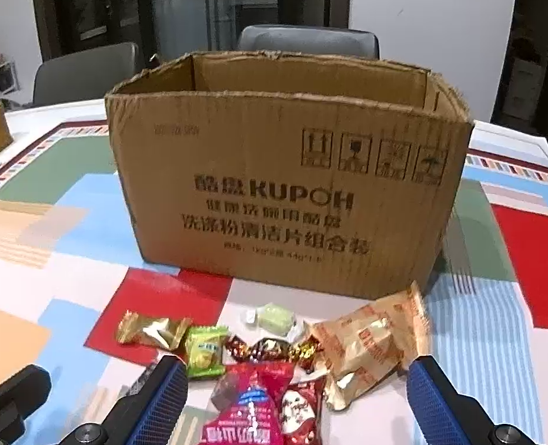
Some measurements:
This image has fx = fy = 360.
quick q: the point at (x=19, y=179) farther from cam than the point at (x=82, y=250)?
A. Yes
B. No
A. Yes
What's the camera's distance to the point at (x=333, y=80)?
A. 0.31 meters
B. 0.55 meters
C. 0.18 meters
A. 0.31 meters
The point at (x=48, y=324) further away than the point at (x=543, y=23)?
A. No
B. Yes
A. No
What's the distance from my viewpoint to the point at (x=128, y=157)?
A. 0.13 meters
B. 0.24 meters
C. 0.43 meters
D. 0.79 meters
B. 0.24 meters
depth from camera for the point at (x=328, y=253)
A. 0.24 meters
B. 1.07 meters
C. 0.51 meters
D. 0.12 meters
A. 0.24 meters
